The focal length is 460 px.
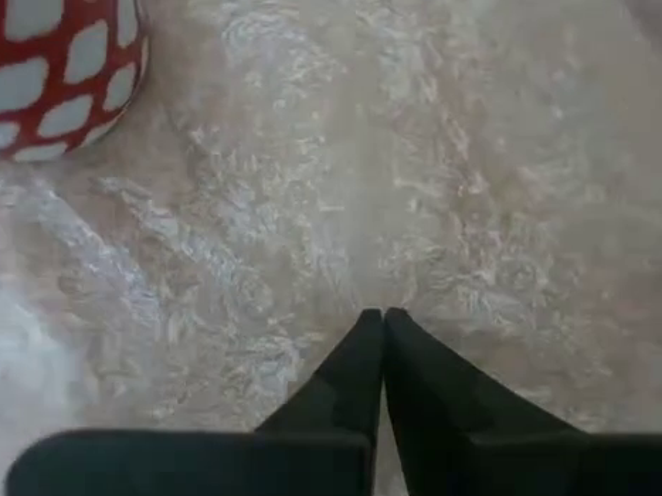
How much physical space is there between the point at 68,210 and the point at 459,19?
11.2 centimetres

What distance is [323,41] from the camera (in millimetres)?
120

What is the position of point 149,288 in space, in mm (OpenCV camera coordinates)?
(-45, 10, 114)

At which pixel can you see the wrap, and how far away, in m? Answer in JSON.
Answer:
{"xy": [348, 285], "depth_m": 0.112}

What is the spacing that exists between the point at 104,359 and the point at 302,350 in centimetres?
4.9

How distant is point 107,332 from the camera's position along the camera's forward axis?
0.371 ft

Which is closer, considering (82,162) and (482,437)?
(482,437)

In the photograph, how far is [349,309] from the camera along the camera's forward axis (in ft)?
0.367

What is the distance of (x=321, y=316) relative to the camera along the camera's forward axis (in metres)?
0.112

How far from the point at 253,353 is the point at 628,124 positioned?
111 millimetres

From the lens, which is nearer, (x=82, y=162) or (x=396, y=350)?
(x=396, y=350)

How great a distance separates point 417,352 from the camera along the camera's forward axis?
0.082 m

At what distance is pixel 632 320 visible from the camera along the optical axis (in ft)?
0.359

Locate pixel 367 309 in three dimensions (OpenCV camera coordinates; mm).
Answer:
(9, 14, 107)

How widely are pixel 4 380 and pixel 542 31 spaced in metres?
0.163

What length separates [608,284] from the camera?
111mm

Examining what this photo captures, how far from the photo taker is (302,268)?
113mm

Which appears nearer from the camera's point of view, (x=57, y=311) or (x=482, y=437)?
(x=482, y=437)
